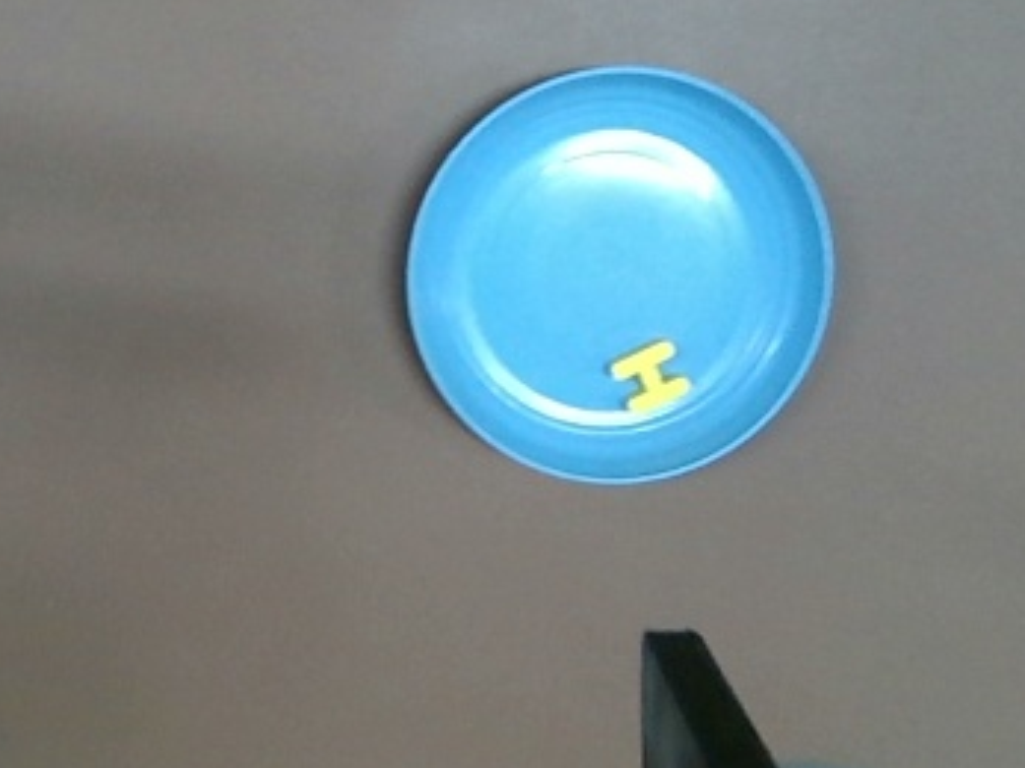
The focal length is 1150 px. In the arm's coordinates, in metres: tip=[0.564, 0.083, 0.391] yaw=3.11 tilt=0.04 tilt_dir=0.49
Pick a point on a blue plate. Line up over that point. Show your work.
Blue plate: at (618, 276)
Where the gripper would land: (383, 247)
Gap right in the image ≈ 0.112 m
Gap up in the image ≈ -0.013 m
Image right, in the arm's axes = (cos(yaw), sin(yaw)) = (cos(3.11), sin(3.11)) = (-1.000, 0.032)
Image up, in the arm's axes = (-sin(yaw), cos(yaw)) = (-0.032, -1.000)
Move = gap right · image right + gap up · image up = 0.112 · (-1.000, 0.032) + (-0.013) · (-0.032, -1.000) = (-0.112, 0.017) m
New position = tip + move = (0.564, 0.083) + (-0.112, 0.017) = (0.452, 0.100) m
Distance to move = √((-0.112)² + 0.017²) = 0.113 m
Already lined up (within 0.02 m)? 0.113 ≥ 0.02, so no
